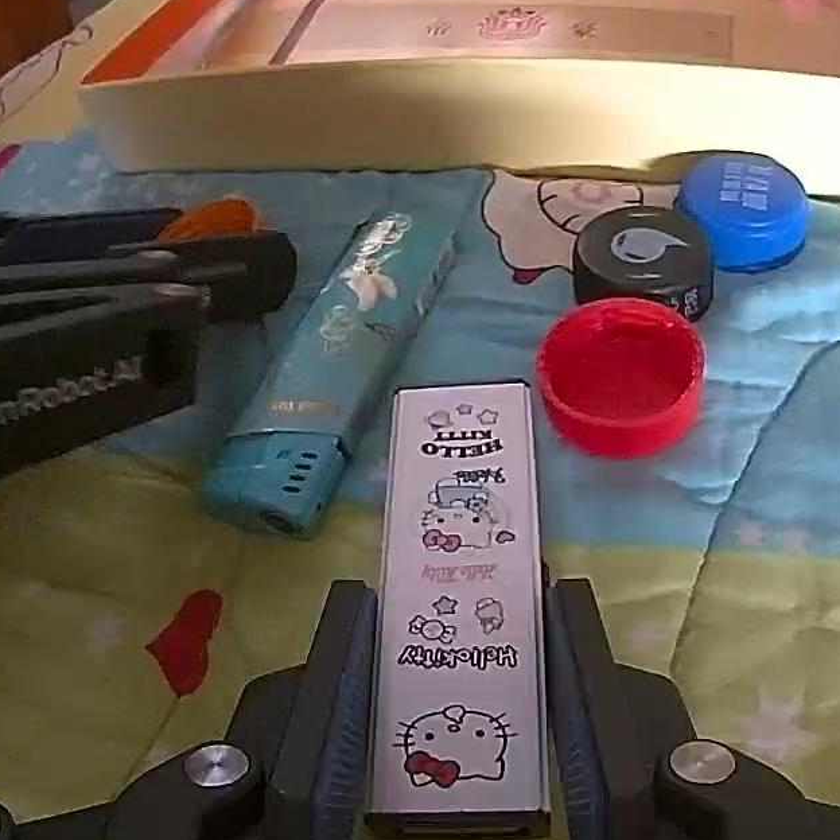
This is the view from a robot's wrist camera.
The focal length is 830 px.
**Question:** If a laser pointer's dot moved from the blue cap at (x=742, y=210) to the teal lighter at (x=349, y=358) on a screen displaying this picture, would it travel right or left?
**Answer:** left

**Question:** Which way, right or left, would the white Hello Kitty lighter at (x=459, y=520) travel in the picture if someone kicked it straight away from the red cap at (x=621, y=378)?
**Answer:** left

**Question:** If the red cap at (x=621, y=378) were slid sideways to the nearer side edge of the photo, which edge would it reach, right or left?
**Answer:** right

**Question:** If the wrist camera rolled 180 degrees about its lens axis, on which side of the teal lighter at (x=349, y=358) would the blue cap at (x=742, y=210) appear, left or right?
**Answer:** left

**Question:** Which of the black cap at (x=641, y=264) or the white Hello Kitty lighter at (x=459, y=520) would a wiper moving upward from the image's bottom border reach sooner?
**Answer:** the white Hello Kitty lighter

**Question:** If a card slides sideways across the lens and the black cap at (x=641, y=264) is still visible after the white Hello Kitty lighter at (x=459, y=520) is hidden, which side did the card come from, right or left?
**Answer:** left

